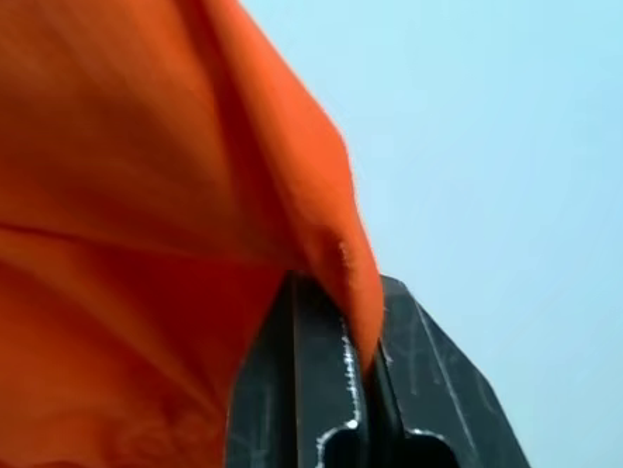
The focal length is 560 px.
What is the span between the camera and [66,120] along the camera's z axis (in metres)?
0.072

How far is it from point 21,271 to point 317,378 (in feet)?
0.201

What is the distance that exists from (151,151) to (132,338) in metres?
0.045

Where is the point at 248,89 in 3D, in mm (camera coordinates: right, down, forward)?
(-8, -17, 66)

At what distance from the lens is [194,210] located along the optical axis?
0.255 feet

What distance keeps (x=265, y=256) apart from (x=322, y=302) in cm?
1.2

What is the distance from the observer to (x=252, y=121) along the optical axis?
68 mm

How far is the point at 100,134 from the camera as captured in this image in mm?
73

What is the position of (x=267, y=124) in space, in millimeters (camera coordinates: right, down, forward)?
(-5, -13, 67)

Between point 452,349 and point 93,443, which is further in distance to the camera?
point 93,443

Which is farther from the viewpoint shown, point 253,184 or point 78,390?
point 78,390

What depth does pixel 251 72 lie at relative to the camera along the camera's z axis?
6.6 centimetres

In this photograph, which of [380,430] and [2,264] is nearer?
[380,430]

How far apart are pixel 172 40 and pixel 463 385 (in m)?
0.055

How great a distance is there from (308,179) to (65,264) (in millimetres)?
49

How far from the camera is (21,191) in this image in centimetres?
8.2

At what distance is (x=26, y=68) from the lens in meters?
0.069

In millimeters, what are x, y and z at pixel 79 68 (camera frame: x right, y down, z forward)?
(-29, -21, 68)

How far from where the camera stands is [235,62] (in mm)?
66

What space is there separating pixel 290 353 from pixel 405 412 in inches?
0.60

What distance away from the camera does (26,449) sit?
11.1 centimetres
